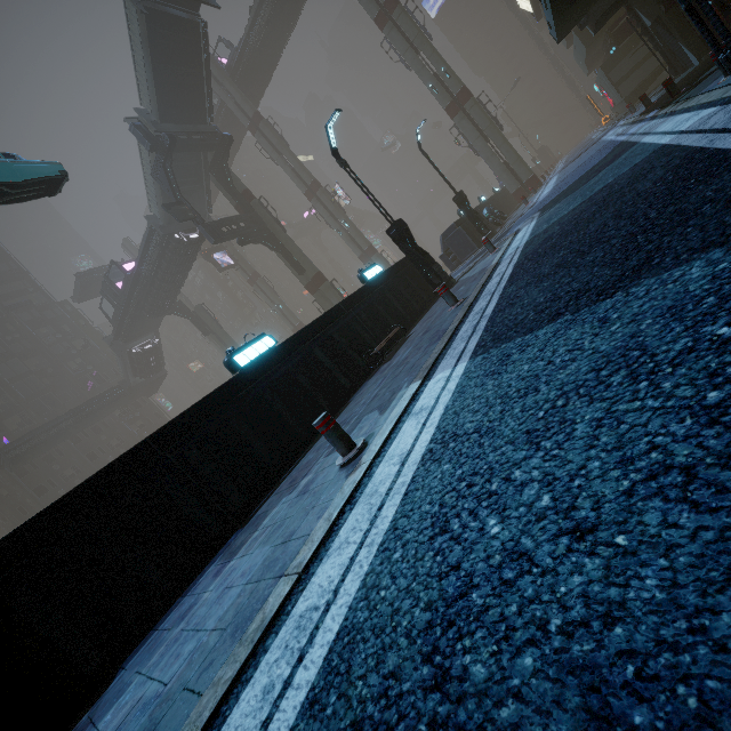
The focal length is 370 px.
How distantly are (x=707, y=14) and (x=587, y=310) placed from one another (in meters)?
6.44

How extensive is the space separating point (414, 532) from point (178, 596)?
442cm

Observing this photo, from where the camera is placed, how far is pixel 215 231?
26766mm

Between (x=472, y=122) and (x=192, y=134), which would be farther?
(x=472, y=122)

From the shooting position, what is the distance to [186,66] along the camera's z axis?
24766 mm

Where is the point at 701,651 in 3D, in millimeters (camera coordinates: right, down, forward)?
(777, 660, 844)

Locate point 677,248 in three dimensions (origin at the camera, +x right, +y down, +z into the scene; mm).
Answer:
(2239, -839, 2619)

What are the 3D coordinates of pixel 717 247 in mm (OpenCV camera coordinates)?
(2158, -724, 2238)

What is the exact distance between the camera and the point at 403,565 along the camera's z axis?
75.3 inches

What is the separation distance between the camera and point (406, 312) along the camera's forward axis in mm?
11891

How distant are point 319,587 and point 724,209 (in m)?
3.82

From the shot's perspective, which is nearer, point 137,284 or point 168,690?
point 168,690

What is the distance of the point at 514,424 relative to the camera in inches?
89.3

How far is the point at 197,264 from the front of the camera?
78500mm

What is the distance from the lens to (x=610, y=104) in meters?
60.1

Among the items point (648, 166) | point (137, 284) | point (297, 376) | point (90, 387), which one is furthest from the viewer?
point (90, 387)

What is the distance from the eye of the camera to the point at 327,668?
170cm

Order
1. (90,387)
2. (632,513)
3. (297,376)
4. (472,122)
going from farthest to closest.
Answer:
(90,387) > (472,122) > (297,376) > (632,513)

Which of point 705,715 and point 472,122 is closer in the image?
point 705,715

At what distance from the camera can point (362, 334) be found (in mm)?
9938

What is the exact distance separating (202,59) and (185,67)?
5.52 feet

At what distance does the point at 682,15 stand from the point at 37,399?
6558cm

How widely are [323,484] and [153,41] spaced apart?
100ft
